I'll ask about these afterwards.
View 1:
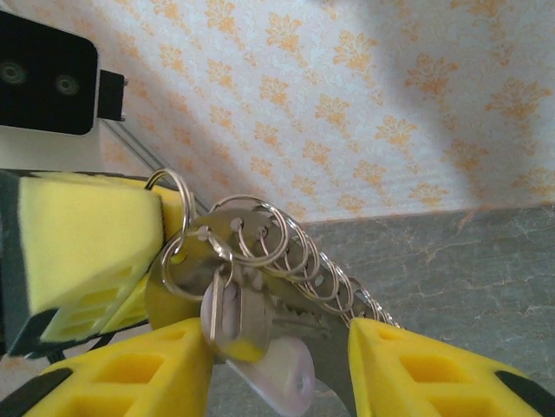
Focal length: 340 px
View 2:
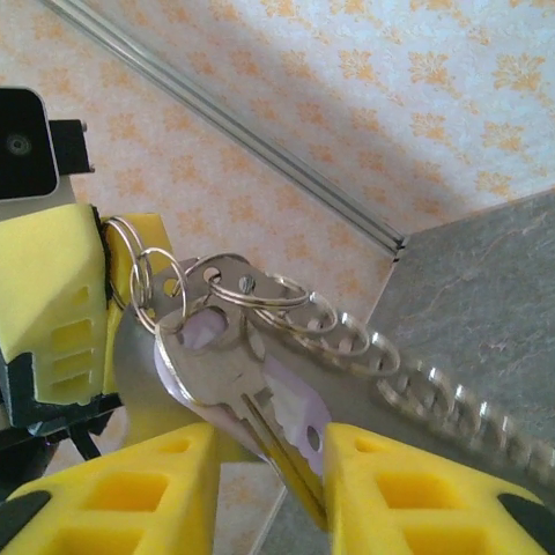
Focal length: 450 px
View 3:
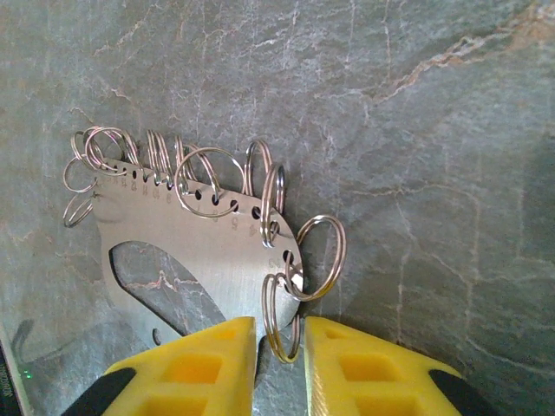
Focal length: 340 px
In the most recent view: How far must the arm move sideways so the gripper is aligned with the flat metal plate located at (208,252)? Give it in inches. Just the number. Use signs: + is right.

-1.1

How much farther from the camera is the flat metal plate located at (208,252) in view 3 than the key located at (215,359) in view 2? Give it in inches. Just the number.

1.2

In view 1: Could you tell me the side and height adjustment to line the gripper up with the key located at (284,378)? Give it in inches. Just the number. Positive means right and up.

0.0, -0.4

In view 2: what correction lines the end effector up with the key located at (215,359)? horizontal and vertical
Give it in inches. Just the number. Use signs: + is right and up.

-0.5, 0.6

